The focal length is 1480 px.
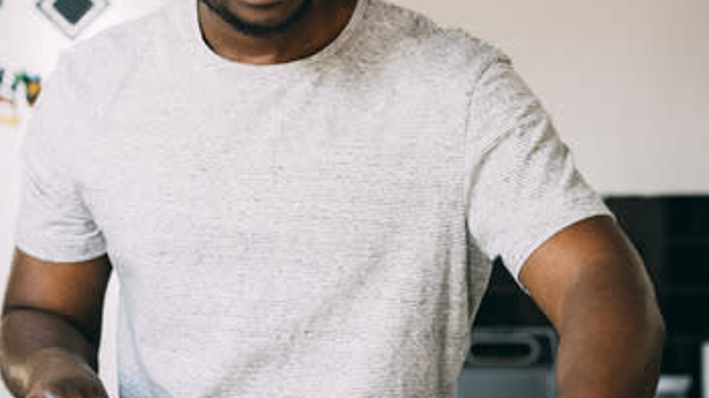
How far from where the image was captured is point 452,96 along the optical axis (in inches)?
47.0

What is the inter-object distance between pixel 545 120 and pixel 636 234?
8.51 ft

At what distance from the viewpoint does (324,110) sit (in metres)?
1.21

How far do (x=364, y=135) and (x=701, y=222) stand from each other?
267 cm

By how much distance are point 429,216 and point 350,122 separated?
10 centimetres

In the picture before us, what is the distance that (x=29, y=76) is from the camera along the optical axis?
306 centimetres

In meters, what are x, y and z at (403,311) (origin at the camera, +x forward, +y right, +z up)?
(1.18, 0.04, -0.09)

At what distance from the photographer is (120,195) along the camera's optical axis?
124 centimetres

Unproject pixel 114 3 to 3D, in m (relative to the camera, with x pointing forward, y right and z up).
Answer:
(3.08, -0.50, 0.41)

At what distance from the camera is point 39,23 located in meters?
3.08

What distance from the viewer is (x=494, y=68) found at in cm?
122

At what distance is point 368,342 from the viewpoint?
1171 mm

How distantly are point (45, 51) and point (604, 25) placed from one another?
4.74 ft

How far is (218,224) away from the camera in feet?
3.93

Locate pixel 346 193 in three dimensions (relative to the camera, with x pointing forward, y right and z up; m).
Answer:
(1.19, -0.01, 0.00)

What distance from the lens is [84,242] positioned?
130 cm

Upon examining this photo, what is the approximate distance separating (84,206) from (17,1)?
1901 millimetres

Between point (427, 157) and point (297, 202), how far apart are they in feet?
0.36
